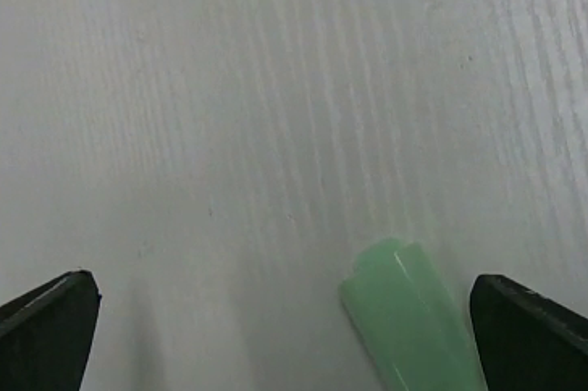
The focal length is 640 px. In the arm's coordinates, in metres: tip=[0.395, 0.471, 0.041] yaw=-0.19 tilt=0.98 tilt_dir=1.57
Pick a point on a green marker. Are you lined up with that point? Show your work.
Green marker: pixel (399, 304)
Going straight down, the gripper lands at: (310, 283)
Error right in the image ~ 0.024 m
Error up in the image ~ -0.005 m
Image right, in the arm's axes = (cos(yaw), sin(yaw)) = (cos(-0.19), sin(-0.19)) = (0.982, -0.189)
Image up, in the arm's axes = (-sin(yaw), cos(yaw)) = (0.189, 0.982)
Move = error right * image right + error up * image up = 0.024 * (0.982, -0.189) + (-0.005) * (0.189, 0.982) = (0.023, -0.009) m
Target = tip + move = (0.395, 0.471) + (0.023, -0.009) = (0.418, 0.462) m
Distance to move = sqrt(0.023**2 + (-0.009)**2) = 0.025 m
Lined up (within 0.02 m)? 0.025 >= 0.02, so no
